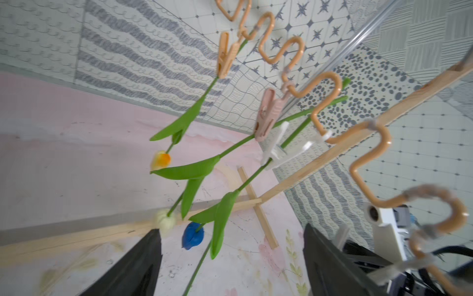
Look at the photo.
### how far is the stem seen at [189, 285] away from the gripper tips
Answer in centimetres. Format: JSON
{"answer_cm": 32.7}

